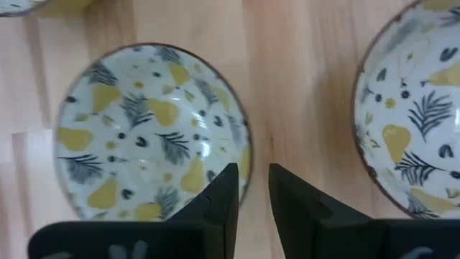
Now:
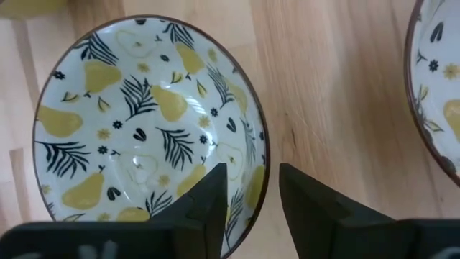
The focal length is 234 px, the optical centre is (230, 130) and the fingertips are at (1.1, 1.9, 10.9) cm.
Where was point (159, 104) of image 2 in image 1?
[155, 113]
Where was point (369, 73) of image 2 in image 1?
[334, 96]
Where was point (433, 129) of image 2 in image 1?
[373, 146]
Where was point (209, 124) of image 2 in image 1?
[199, 124]
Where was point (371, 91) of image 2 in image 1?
[334, 110]
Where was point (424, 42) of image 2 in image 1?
[371, 80]
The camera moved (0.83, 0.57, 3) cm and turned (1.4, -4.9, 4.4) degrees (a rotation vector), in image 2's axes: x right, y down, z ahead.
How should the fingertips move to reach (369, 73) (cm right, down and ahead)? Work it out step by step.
Same point in image 1: (334, 96)
Lens distortion: small
Without the rotation = (334, 96) rotated by (-1.4, 4.9, -4.4) degrees = (356, 92)
Shift in y = 92 - 73 = 19 px
Pixels from centre = 92 - 130 = -38 px
Depth = (focal length * move down - pixels from centre * move ahead) / shift = (234 * 0.57 - (-38) * 3) / 19 = (133.38 - (-114)) / 19 = 247.38 / 19 = 13.0 cm
Right of the camera = (x - centre x) * depth / focal length = (369 - 230) * 13.0 / 234 = 7.7 cm
Down from the camera = (y - centre y) * depth / focal length = (73 - 130) * 13.0 / 234 = -3.2 cm
Offset = (right, down, depth) - fingertips = (7.7, -3.2, 13.0) - (1.1, 1.9, 10.9) = (6.6, -5.1, 2.1) cm
Would closing now pinch that exact spot? no
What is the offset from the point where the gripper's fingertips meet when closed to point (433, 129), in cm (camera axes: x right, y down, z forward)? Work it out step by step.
Same point in image 1: (373, 146)
Lens distortion: small
Without the rotation = (373, 146) rotated by (-1.4, 4.9, -4.4) degrees = (403, 140)
Shift in x = 403 - 433 = -30 px
Pixels from centre = 403 - 230 = 173 px
Depth = (focal length * move right - pixels from centre * move ahead) / shift = (234 * 0.83 - 173 * 3) / (-30) = (194.22 - 519) / (-30) = -324.78 / (-30) = 10.8 cm
Right of the camera = (x - centre x) * depth / focal length = (433 - 230) * 10.8 / 234 = 9.4 cm
Down from the camera = (y - centre y) * depth / focal length = (129 - 130) * 10.8 / 234 = 0.0 cm
Offset = (right, down, depth) - fingertips = (9.4, 0.0, 10.8) - (1.1, 1.9, 10.9) = (8.3, -1.9, -0.1) cm
Would closing now pinch that exact spot? no
